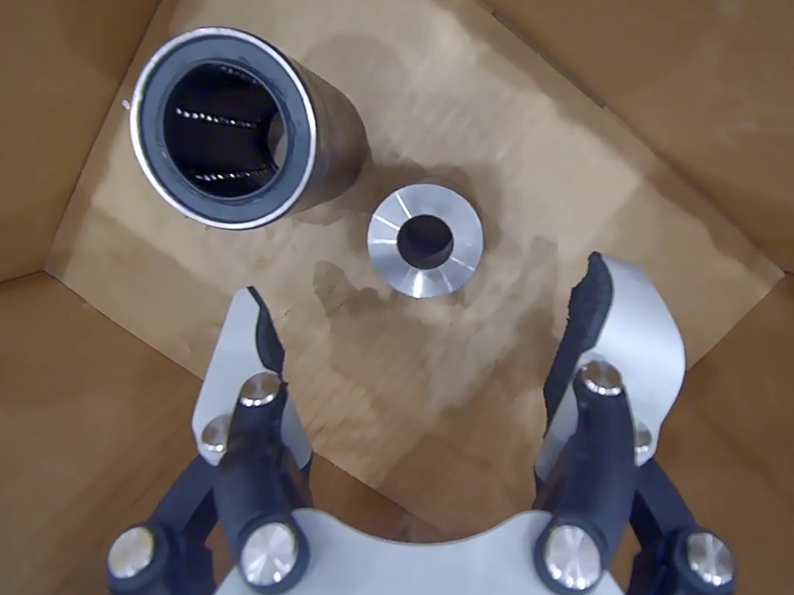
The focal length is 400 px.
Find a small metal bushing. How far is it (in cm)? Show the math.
Location: (426, 244)
Edges: (367, 240), (482, 240)
Size in pixels = 482 - 367 = 115 px
Actual size ≈ 3.7 cm
Distance = focal length * actual size / size in pixels = 400 * 3.7 / 115 = 12.9 cm
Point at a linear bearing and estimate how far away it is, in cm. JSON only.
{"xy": [224, 128], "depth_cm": 13.2}
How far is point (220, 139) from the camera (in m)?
0.131
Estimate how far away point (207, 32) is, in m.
0.096
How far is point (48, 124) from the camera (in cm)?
14.6
